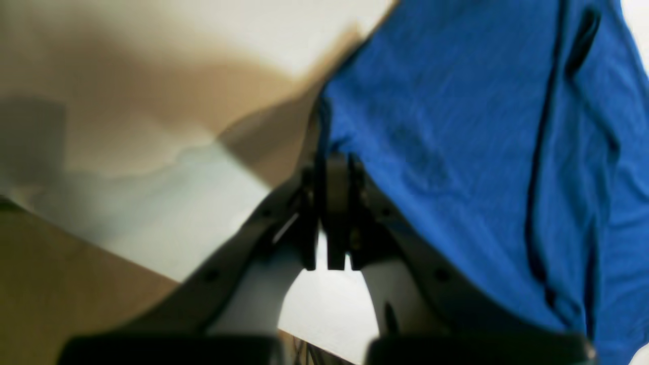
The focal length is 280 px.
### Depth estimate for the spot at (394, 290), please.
0.074 m

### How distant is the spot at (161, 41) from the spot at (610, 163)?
0.339 m

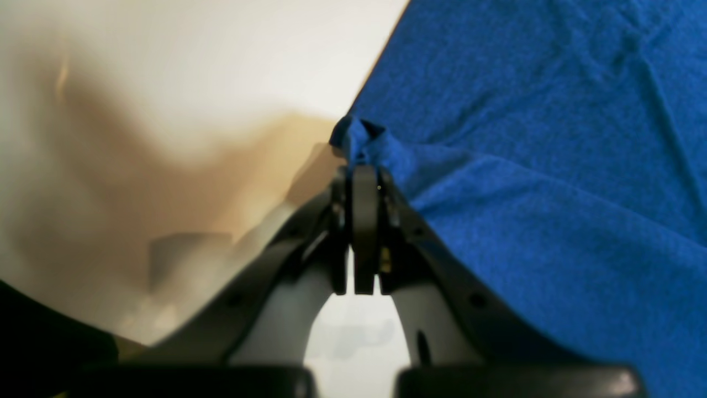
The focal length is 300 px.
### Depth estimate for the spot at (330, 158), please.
0.183 m

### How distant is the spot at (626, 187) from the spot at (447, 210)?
0.120 m

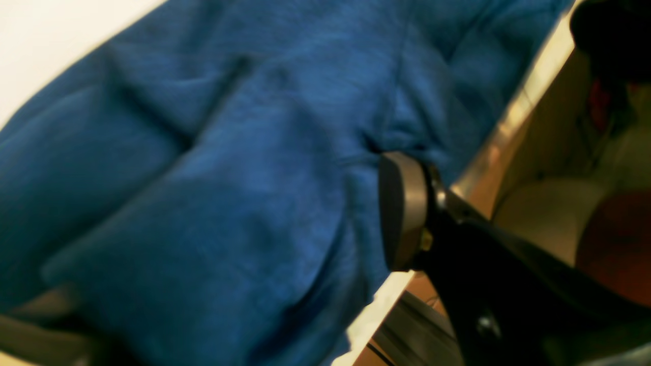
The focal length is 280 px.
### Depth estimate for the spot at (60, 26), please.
0.108 m

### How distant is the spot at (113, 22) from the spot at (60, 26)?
0.019 m

